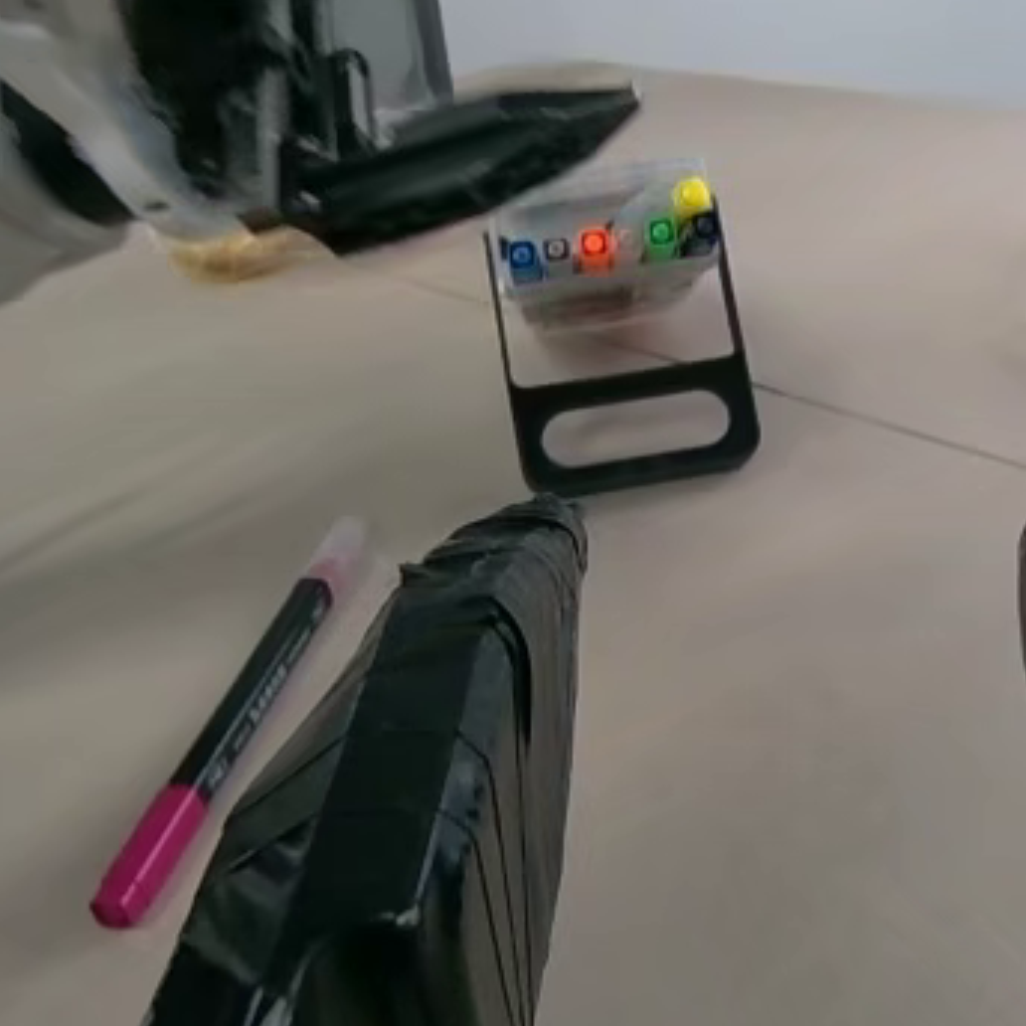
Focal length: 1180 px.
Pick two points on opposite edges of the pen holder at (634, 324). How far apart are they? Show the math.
Physical size ≈ 8.0 cm
Edges: (502, 348), (734, 307)
Apparent size = sqrt((734 - 502)^2 + (348 - 307)^2) = 236 px
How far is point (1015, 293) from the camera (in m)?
0.475
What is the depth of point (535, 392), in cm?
36.8
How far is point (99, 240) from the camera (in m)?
0.285
